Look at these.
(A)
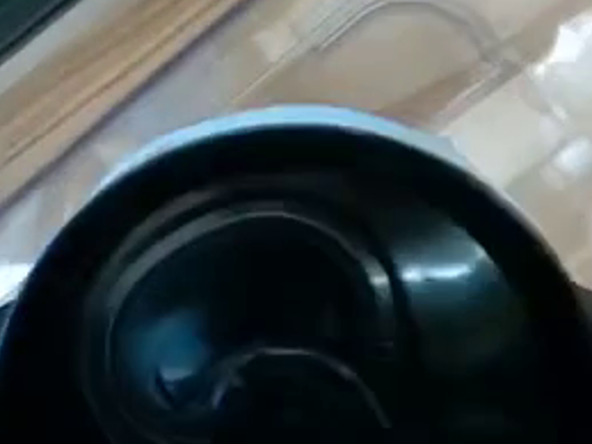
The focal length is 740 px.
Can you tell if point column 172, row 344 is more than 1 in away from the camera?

yes

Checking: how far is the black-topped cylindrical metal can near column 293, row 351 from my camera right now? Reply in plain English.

It's roughly 3.0 in from the lens.

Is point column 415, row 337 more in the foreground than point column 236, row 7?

yes

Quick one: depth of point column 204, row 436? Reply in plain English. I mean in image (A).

Estimated at 3.0 in.

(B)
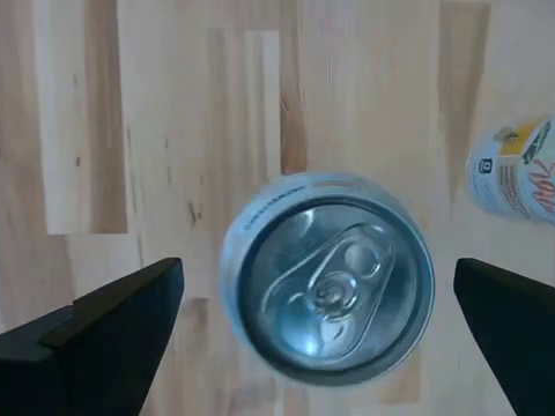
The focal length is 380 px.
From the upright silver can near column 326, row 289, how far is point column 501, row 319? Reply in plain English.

Looks like 1.7 in.

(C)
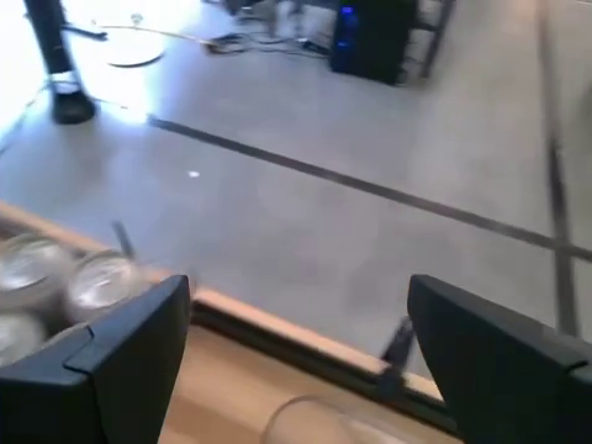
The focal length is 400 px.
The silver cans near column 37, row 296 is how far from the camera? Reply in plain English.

I'd say 11.3 in.

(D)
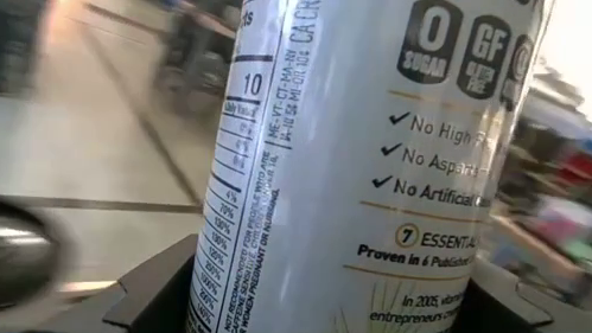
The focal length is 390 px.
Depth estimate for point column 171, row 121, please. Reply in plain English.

119.8 in or so.

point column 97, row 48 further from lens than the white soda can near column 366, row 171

yes

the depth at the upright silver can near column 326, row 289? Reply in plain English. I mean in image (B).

The depth is 4.0 in.

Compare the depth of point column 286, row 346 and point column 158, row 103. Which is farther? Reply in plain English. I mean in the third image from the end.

Point column 158, row 103 lies farther out.

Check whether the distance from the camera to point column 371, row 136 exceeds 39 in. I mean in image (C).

yes

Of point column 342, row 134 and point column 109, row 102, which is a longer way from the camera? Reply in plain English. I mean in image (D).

It would be point column 109, row 102.

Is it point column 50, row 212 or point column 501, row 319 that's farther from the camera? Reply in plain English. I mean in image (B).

point column 50, row 212

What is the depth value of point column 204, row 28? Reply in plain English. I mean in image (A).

Point column 204, row 28 sits about 8.4 in away.

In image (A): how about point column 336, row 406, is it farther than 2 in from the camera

yes

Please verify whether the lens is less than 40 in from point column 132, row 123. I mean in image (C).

no

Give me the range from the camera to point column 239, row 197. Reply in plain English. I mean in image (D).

About 2.6 in.

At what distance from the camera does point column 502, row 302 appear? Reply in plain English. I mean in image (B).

Around 3.3 in.

